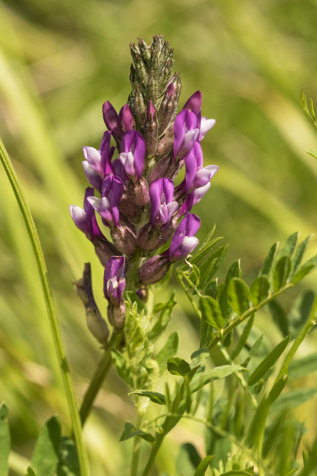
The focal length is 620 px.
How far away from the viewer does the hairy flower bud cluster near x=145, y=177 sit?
14.4 cm
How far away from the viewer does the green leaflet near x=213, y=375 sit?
11.8 cm
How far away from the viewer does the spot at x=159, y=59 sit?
13.6 cm
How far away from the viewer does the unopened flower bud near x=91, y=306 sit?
15.0 cm
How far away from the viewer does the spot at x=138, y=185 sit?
13.9 cm
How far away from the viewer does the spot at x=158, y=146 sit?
14.4 cm
